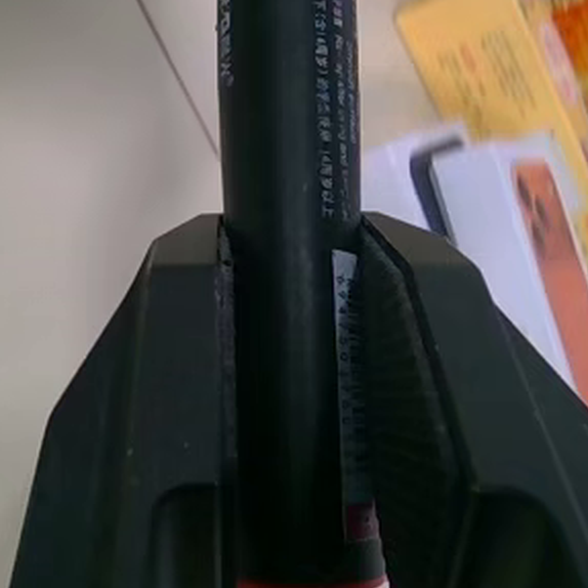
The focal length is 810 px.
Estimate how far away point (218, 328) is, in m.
0.071
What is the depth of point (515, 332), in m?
0.073
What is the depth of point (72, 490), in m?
0.061
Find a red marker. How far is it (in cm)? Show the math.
Position in the image: (287, 39)
Edges: (224, 173), (357, 169)
Span in pixels = √((357 − 224)² + (173 − 169)²) = 133 px
Real span ≈ 1.6 cm
Distance from the camera = focal length × real span ÷ span in pixels = 810 × 1.6 ÷ 133 = 9.7 cm
